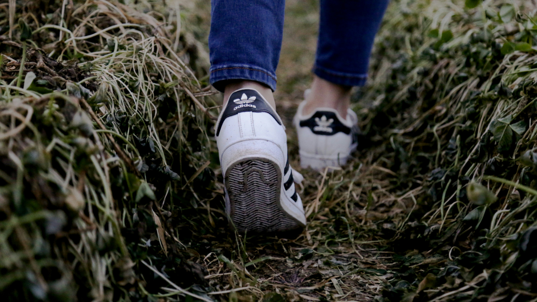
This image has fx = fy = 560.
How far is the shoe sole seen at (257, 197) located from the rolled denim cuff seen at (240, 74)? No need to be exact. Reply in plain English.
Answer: A string stretched from the shoe sole seen at (257, 197) to the rolled denim cuff seen at (240, 74) would measure 6 inches.
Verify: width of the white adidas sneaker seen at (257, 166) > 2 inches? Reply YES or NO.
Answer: YES
